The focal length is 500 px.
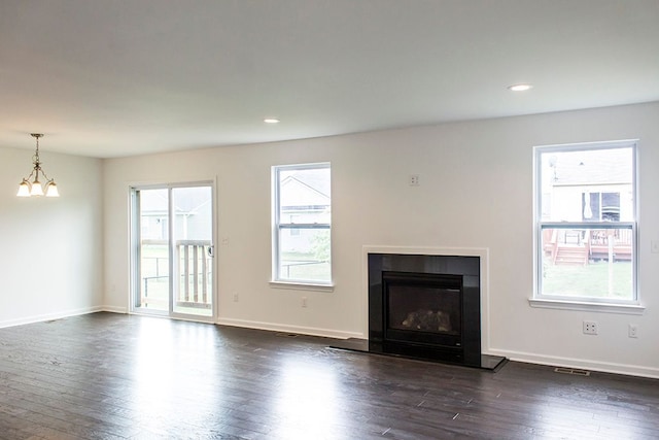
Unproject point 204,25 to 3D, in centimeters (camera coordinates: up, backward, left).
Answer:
(99, -252, 64)

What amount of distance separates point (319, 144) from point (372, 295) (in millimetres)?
1865

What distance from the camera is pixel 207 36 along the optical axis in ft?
8.75

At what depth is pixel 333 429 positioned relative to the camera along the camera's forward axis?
3.20m

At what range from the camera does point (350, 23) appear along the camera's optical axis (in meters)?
2.50

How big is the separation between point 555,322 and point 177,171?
202 inches

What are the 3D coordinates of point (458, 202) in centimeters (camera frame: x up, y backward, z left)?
(18, -506, -132)

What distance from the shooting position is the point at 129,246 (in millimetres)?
7527

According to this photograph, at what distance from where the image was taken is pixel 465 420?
10.9ft

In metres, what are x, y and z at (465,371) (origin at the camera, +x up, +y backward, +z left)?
(-1.36, -4.44, -1.22)

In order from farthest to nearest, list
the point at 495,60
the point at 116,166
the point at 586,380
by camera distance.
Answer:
the point at 116,166, the point at 586,380, the point at 495,60

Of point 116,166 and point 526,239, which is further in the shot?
point 116,166

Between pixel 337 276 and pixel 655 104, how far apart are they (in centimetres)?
351

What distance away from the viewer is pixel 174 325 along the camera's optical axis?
6.54m

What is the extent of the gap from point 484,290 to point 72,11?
13.5 feet

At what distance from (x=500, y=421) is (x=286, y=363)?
2.09m

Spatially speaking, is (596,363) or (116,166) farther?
(116,166)

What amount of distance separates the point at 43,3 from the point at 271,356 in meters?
3.65

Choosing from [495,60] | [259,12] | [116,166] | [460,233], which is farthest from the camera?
[116,166]

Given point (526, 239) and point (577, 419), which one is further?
point (526, 239)

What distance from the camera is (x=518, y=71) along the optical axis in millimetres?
3340

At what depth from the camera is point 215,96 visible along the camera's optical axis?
12.9ft

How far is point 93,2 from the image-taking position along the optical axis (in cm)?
224
